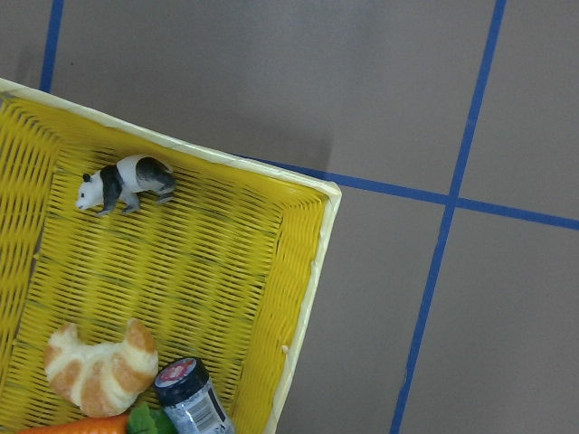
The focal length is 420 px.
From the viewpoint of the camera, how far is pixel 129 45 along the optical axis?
15.00 inches

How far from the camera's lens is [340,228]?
41.1 centimetres

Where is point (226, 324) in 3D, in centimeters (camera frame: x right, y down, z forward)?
(-6.2, 10.7, 41.0)

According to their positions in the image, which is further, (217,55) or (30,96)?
(217,55)

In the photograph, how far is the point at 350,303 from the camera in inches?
16.58

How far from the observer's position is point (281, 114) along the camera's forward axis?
39.6cm

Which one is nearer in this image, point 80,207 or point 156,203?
point 80,207

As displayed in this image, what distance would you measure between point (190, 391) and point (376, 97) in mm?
321

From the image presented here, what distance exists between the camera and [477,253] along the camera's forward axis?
0.42 m

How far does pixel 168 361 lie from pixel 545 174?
418 mm

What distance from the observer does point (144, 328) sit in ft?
1.27

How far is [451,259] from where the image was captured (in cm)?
42.2

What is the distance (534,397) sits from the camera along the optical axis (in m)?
0.45

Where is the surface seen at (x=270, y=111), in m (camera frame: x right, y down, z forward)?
(-0.018, -0.098, 0.395)

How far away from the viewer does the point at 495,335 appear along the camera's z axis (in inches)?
17.13

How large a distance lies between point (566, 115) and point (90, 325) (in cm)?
50.9

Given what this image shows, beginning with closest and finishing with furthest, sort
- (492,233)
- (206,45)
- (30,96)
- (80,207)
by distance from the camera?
(30,96) → (80,207) → (206,45) → (492,233)

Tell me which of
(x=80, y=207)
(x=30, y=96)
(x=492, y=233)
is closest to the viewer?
(x=30, y=96)

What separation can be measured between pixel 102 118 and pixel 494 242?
0.38 metres

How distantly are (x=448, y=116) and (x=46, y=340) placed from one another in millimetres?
444

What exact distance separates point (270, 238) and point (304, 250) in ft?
0.17

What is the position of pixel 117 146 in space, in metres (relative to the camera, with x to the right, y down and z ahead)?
(-0.152, -0.061, 0.368)

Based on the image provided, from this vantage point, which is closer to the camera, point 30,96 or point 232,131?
point 30,96
